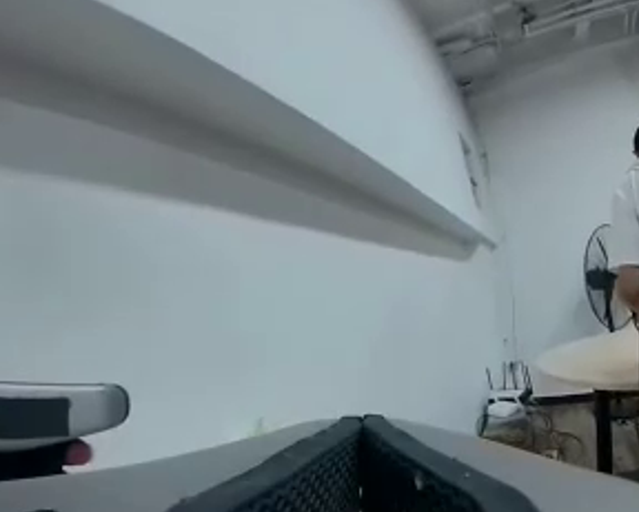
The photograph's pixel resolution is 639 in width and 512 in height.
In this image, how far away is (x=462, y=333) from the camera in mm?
1738

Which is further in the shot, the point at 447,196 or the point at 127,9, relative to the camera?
the point at 447,196

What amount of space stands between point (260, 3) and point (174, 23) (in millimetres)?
245

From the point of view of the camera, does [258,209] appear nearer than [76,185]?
No

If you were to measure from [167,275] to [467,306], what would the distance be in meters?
1.828

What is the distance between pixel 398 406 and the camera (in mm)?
1011

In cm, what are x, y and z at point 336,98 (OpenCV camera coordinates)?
(3.2, -34.8, 69.9)

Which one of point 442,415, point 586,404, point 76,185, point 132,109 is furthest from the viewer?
point 586,404

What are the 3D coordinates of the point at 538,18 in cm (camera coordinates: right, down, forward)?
(162.6, -183.6, 192.3)

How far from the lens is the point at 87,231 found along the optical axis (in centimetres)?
41.0

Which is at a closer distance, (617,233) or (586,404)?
(617,233)

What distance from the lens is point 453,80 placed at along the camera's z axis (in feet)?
8.254

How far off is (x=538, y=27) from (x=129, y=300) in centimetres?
304.3

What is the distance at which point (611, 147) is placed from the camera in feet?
6.875

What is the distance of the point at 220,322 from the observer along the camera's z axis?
56.2 cm

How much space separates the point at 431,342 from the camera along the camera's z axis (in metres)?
1.334

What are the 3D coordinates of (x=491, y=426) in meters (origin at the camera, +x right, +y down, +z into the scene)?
(0.963, 0.986, 1.644)

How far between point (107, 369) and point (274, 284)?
13.84 inches

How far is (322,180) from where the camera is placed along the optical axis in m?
0.887

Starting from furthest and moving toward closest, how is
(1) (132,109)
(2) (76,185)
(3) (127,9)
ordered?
(1) (132,109), (2) (76,185), (3) (127,9)

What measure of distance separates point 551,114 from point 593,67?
61.1cm

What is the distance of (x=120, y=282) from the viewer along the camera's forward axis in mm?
439

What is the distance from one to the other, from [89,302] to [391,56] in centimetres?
125.6
